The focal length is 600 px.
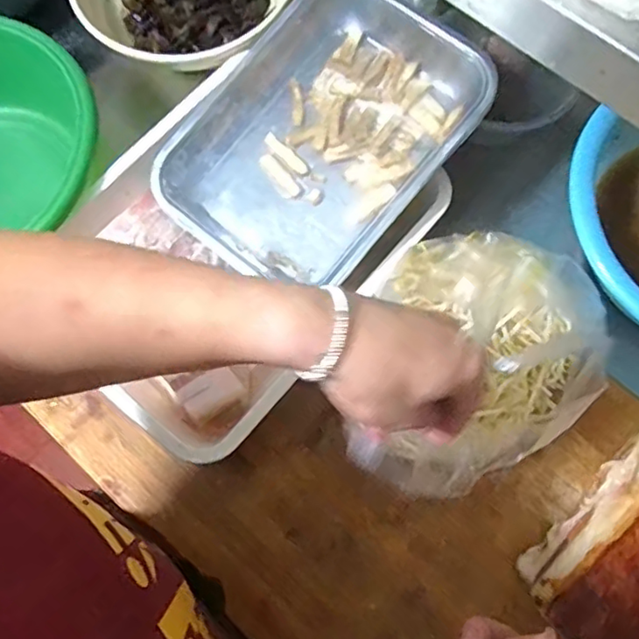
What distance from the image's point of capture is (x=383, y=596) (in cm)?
45.0

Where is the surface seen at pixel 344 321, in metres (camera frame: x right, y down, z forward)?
(0.012, 0.001, 0.287)

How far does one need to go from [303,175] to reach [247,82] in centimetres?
9.4

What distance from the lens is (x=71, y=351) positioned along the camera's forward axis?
0.893 ft

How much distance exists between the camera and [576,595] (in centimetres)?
38.5

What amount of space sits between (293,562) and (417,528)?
3.94 inches

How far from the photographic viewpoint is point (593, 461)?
47.3cm

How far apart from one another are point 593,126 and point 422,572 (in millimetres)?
385

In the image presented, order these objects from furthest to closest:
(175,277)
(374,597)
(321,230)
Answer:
(321,230) > (374,597) > (175,277)

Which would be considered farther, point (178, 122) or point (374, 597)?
point (178, 122)

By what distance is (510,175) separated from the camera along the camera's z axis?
0.562 meters

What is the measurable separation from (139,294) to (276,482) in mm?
254

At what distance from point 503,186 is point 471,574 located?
0.343 metres

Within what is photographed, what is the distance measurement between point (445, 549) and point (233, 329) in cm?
29.1

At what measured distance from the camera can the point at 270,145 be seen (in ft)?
1.723

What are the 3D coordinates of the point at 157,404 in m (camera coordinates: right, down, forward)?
(-0.127, 0.067, 0.475)

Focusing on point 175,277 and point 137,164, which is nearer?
point 175,277

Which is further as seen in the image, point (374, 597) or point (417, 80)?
point (417, 80)

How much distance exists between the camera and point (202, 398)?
48.2cm

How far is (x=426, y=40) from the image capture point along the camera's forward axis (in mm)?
539

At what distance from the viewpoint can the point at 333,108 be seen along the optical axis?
515mm

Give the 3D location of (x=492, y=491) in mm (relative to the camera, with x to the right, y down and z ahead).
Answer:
(137, 136, 470)

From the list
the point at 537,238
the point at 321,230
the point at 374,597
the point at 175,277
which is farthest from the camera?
the point at 537,238
